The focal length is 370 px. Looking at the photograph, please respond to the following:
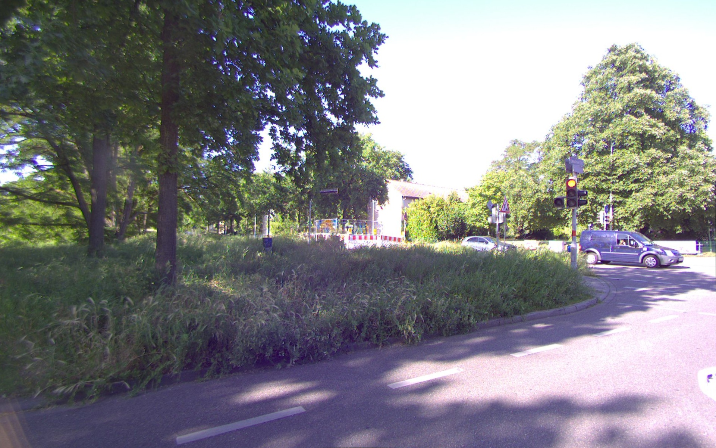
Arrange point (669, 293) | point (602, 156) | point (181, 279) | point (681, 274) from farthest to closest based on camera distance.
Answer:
1. point (602, 156)
2. point (681, 274)
3. point (669, 293)
4. point (181, 279)

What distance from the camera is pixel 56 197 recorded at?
18200 mm

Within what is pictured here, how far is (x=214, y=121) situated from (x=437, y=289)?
457 cm

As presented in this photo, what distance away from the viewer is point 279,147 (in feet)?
25.1

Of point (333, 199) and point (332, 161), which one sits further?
point (333, 199)

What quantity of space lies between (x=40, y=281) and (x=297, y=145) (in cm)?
476

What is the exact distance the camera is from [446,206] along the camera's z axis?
1991 inches

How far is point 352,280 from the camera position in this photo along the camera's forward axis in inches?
282

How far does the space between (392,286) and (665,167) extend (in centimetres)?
2948

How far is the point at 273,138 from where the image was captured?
303 inches

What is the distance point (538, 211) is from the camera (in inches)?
1273

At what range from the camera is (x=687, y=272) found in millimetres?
14040

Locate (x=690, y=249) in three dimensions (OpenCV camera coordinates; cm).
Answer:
(2415, 160, 2687)

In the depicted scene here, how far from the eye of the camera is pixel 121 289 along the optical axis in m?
5.62

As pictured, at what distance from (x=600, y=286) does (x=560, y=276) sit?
3690 millimetres

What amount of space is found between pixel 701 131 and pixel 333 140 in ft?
137

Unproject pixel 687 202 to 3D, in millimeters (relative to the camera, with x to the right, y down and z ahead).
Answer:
(21561, -1526, 24222)

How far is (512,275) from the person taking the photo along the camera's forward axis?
7622 millimetres

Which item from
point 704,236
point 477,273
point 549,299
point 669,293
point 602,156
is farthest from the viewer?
point 704,236

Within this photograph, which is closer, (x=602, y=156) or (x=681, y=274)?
(x=681, y=274)

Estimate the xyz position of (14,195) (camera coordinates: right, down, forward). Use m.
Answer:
(-18.25, -1.57, 19.37)

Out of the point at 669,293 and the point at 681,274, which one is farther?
the point at 681,274

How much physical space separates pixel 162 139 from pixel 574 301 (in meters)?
8.38
